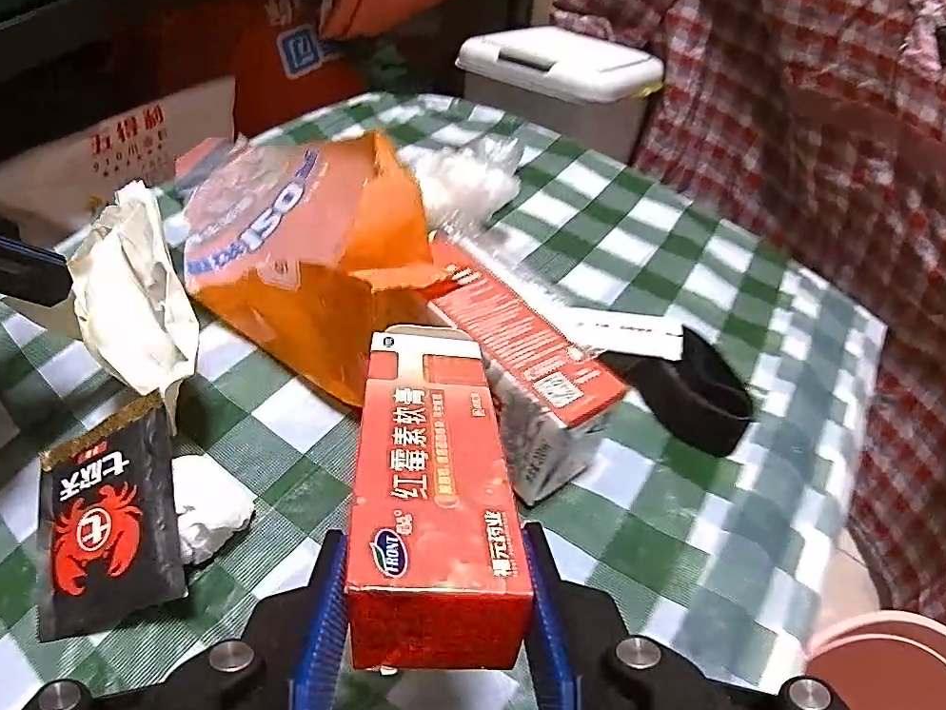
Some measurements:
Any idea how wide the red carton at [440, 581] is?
3.2 centimeters
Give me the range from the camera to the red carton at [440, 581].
9.8 centimeters
